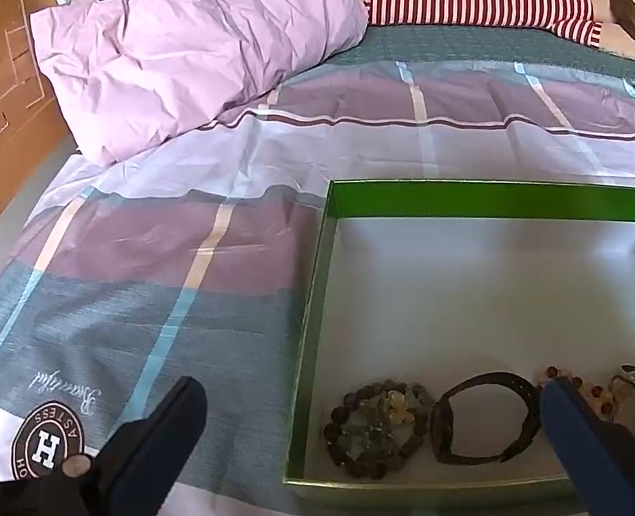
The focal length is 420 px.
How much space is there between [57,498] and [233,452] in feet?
0.651

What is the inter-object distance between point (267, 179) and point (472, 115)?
0.269 m

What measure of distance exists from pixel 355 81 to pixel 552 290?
425 millimetres

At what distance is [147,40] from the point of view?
0.489m

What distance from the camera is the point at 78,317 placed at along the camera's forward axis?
1.097 ft

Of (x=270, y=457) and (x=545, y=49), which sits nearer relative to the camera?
(x=270, y=457)

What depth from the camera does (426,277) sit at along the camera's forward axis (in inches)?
12.29

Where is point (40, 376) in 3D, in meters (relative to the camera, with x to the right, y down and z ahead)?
(-0.244, 0.099, 0.293)

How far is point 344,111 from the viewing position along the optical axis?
1.698 ft

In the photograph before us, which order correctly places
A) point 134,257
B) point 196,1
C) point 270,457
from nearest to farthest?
point 270,457
point 134,257
point 196,1

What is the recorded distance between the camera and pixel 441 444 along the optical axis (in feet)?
0.675

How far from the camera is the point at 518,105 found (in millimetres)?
486

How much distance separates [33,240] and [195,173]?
0.718 ft

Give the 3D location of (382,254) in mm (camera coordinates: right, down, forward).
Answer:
(52, -3, 333)

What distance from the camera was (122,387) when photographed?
28.2 centimetres

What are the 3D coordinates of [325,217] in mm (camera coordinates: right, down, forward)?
(5, -27, 273)

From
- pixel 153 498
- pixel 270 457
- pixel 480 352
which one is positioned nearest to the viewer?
pixel 153 498

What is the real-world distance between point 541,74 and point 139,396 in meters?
0.684

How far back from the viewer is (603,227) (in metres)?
0.276

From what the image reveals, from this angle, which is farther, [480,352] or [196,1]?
[196,1]

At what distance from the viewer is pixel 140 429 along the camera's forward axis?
8.2 centimetres

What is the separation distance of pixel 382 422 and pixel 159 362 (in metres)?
0.172
